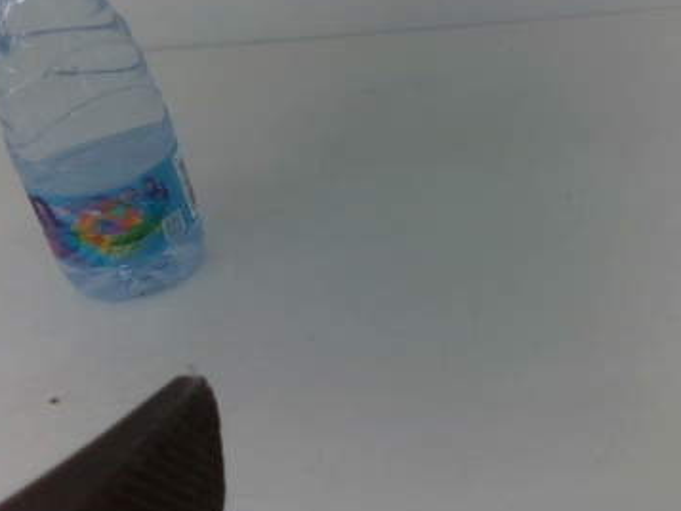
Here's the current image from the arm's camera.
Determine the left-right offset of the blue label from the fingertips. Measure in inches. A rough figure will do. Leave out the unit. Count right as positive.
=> -6
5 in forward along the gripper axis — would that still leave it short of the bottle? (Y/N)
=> Y
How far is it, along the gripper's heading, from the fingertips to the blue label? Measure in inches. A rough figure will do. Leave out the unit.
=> 9
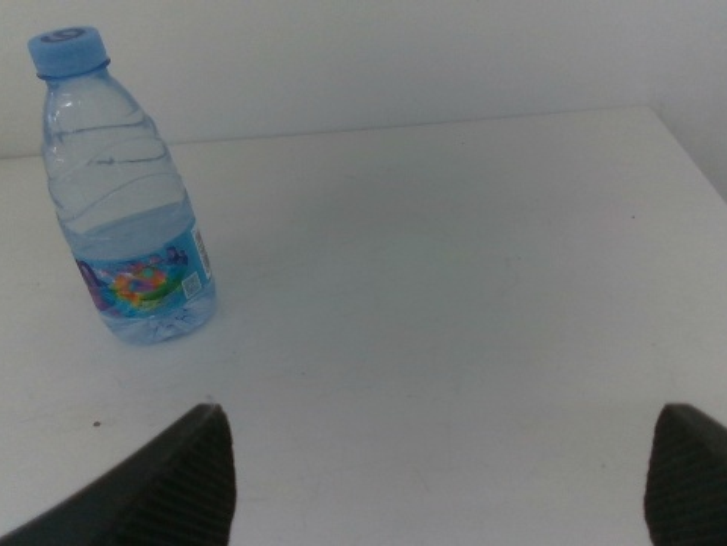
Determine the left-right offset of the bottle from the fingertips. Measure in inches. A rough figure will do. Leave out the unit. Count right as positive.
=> -6
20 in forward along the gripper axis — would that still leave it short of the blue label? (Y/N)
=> N
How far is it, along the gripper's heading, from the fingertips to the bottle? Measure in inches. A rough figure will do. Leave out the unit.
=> 9
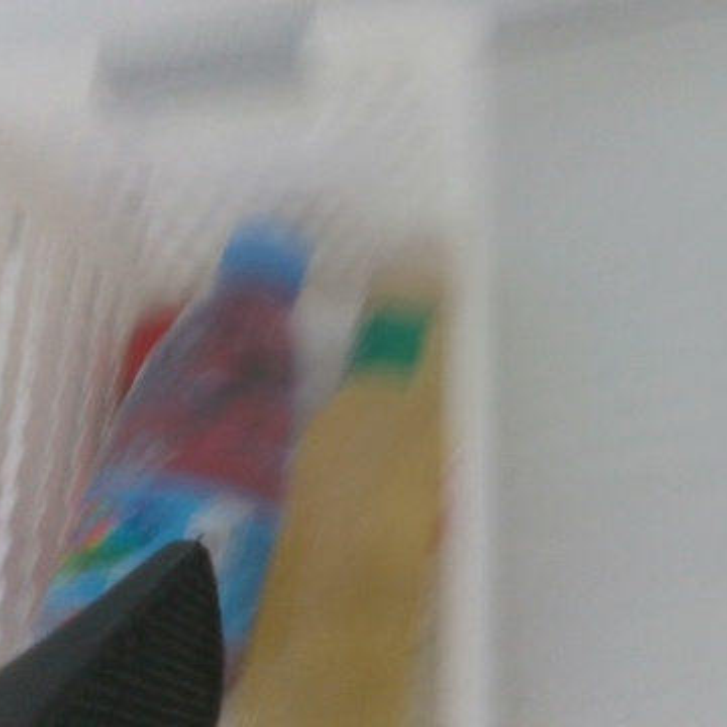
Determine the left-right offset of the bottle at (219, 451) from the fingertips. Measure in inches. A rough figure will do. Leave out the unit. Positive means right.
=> -3
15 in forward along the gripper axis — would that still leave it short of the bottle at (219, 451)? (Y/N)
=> N
